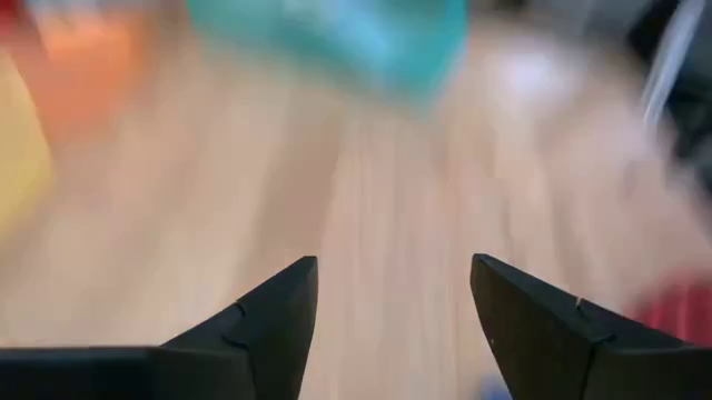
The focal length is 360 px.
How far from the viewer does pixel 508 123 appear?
36.9 cm

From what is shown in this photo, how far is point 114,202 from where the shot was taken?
0.209 m

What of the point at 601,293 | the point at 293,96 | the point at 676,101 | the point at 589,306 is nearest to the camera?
the point at 589,306

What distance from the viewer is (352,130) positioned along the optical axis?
0.310 m

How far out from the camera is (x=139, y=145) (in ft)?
0.795

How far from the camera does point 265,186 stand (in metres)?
0.248

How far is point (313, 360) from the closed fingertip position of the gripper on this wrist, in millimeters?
101

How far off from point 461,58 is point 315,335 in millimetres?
362

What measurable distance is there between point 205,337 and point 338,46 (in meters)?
0.304

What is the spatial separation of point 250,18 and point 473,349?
0.307 metres

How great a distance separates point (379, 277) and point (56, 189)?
19.6 cm

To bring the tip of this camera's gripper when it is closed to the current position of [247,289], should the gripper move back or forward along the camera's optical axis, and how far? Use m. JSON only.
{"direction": "forward", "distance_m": 0.087}

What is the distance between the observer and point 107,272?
0.185 meters

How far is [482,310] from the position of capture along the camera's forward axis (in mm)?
98

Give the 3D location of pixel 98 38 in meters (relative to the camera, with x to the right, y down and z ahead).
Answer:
(-0.209, -0.133, 0.286)

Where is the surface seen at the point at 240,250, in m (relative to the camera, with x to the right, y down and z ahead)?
(-0.069, 0.027, 0.210)

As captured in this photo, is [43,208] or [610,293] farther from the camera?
[610,293]

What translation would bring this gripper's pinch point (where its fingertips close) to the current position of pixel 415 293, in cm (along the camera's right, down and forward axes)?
(2.4, 3.6, 11.0)

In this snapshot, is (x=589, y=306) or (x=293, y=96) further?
(x=293, y=96)

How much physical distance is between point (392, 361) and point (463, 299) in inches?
2.46

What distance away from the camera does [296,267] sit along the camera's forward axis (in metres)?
0.096

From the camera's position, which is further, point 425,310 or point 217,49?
point 217,49

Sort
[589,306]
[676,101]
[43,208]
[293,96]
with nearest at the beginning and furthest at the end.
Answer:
1. [589,306]
2. [43,208]
3. [293,96]
4. [676,101]

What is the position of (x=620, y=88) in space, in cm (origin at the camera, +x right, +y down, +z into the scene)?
(34.5, -15.3, 47.1)

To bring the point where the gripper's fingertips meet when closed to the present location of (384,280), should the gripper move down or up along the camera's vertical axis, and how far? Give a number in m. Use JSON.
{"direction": "down", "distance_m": 0.028}

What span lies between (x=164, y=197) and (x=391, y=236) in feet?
0.476

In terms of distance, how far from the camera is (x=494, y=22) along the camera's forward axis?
491 millimetres
